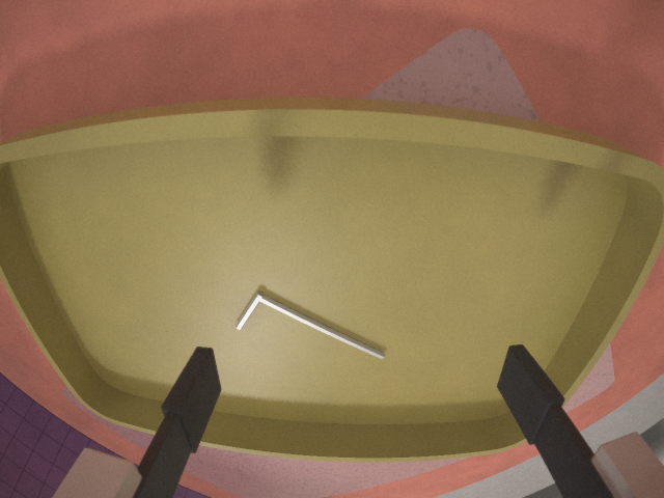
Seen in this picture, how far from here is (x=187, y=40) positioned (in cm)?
9.5

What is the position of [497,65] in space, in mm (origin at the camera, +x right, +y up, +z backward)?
(56, 62, -95)

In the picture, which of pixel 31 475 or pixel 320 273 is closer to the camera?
pixel 320 273

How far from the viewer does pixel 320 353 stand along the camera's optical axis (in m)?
0.165

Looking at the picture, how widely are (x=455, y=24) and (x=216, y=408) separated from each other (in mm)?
242

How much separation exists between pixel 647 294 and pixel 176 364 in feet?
0.948

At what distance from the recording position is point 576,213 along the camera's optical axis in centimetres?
11.8

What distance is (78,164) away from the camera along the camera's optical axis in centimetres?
11.5

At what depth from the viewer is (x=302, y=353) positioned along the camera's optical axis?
0.166 m

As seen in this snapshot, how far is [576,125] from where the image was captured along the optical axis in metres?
0.102

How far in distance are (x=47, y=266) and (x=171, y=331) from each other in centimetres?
8.6

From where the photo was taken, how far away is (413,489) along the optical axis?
0.287 meters

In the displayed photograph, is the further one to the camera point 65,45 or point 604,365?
point 604,365

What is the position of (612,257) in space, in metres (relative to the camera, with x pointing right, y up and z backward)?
(0.132, -0.004, -0.122)

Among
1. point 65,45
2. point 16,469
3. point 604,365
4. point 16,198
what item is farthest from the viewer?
point 16,469

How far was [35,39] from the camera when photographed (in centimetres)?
8.7

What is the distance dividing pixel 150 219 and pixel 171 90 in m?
0.054
